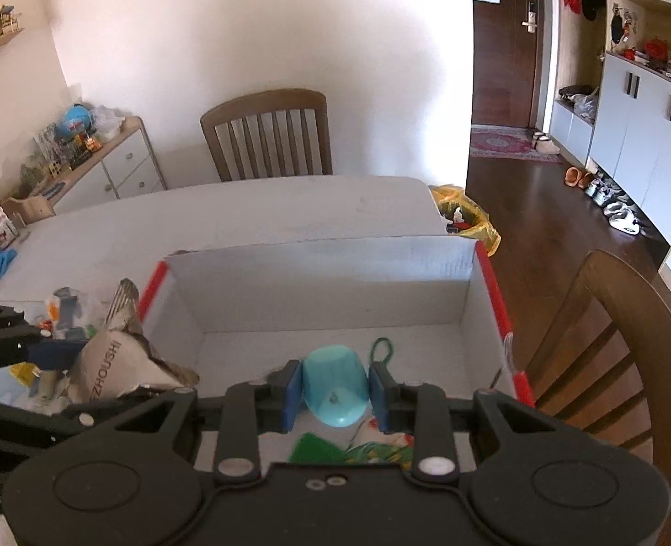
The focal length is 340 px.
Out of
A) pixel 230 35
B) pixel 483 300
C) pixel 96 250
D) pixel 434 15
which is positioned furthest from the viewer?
pixel 230 35

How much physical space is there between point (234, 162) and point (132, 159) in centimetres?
42.2

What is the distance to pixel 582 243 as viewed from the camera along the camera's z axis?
1497 mm

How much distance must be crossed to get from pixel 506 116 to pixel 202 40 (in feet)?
8.301

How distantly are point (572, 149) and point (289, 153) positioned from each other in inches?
86.55

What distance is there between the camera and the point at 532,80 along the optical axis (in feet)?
7.185

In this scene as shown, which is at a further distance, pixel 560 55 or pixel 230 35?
pixel 560 55

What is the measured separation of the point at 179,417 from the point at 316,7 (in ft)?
3.971

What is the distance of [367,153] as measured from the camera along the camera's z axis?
1.249 metres

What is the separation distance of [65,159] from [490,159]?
2.514 m

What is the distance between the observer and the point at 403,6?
84.6 cm

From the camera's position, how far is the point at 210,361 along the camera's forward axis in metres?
0.326

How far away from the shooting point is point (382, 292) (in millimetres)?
301

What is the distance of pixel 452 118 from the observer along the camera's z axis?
1117mm

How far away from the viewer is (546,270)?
139.6 cm

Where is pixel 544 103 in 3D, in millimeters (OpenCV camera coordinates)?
(1731, -1438, 2197)

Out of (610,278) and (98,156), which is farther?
(98,156)

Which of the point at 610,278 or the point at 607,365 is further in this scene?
the point at 607,365

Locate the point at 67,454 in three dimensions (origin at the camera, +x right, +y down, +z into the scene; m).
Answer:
(-0.055, 0.036, 0.046)

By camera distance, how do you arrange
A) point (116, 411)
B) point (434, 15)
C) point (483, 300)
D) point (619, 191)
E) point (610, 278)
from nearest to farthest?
1. point (116, 411)
2. point (483, 300)
3. point (610, 278)
4. point (434, 15)
5. point (619, 191)

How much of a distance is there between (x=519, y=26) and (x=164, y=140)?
2.675 metres

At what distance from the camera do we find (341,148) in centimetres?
124.1

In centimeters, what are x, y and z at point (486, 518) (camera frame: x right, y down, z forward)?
(2.4, 3.8, 3.9)
